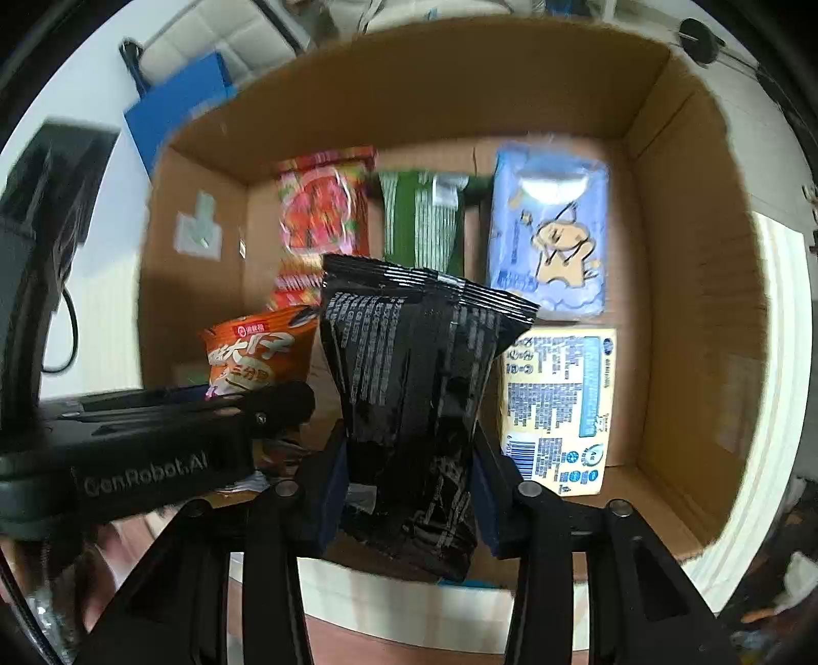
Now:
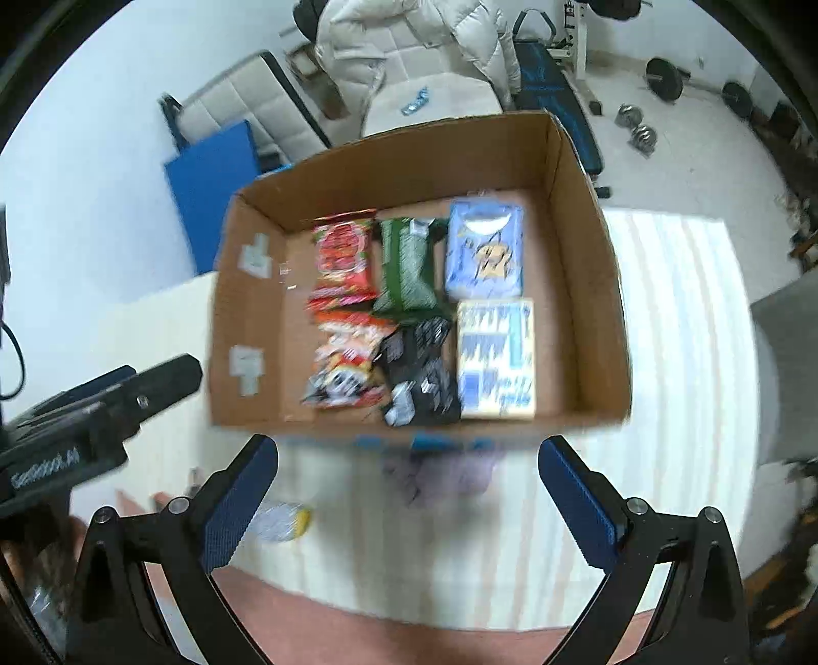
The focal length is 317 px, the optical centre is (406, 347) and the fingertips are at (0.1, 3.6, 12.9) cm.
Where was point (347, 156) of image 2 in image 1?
[329, 70]
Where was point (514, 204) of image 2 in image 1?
[594, 163]
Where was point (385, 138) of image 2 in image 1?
[392, 39]
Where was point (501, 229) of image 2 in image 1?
[577, 201]
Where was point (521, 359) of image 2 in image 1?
[596, 421]
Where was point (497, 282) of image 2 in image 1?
[569, 289]
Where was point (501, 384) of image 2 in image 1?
[564, 459]
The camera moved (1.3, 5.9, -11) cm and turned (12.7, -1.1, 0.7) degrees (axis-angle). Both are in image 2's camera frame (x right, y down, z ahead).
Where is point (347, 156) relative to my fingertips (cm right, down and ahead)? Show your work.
Same point in image 1: (329, 70)
Lens distortion: too large to triangulate
Depth by eye ≈ 26.1 cm
Right of the camera ≈ -5.6 cm
Down from the camera ≈ -18.3 cm
Offset = (right, down, depth) - fingertips = (-5.6, -18.3, 26.1) - (0.1, 3.6, 12.9) = (-5.7, -21.9, 13.2) cm
Would the fingertips close on that exact spot? no
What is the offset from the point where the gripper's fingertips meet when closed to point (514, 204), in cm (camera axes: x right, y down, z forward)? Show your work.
Same point in image 1: (594, 163)
Lens distortion: too large to triangulate
Depth by eye ≈ 26.9 cm
Right of the camera ≈ 10.3 cm
Down from the camera ≈ -13.6 cm
Offset = (right, down, depth) - fingertips = (10.3, -13.6, 26.9) - (0.1, 3.6, 12.9) = (10.2, -17.2, 14.0) cm
Would the fingertips close on that exact spot? no
